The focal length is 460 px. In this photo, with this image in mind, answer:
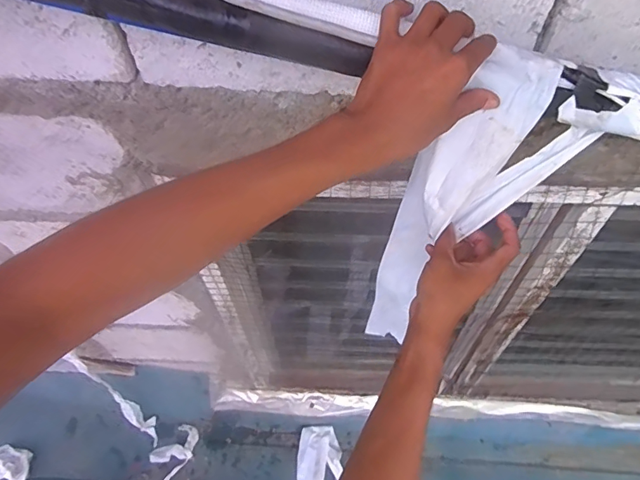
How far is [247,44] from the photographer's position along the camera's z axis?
38.0 centimetres

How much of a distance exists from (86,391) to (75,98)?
1041 mm

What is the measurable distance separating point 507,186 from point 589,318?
28.11 inches

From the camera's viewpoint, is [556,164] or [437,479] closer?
[556,164]

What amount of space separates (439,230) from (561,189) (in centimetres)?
21.6

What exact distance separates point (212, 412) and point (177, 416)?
0.099 m

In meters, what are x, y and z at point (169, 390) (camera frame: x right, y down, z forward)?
(-0.422, 0.421, 1.317)

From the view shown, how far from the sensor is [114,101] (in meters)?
0.521

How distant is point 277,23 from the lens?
1.193 feet

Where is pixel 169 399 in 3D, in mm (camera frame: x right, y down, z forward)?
(-423, 447, 1326)

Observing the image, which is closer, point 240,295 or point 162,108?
point 162,108

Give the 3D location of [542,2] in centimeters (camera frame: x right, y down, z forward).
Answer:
(19.1, -20.5, 39.1)

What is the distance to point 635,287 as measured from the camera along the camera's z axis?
939mm

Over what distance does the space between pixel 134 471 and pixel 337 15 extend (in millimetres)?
1263

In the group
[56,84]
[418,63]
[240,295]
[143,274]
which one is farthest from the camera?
[240,295]

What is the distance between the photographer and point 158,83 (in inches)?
19.52

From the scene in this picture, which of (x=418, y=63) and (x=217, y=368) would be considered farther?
(x=217, y=368)

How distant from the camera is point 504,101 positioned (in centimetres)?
39.1

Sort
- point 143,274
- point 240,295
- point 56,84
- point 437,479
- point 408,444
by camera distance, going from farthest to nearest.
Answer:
1. point 437,479
2. point 240,295
3. point 56,84
4. point 408,444
5. point 143,274

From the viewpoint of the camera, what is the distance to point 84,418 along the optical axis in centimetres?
127.2

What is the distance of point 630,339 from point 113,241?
1.203 m

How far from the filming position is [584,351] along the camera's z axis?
3.686ft

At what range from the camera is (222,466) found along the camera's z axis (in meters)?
1.302
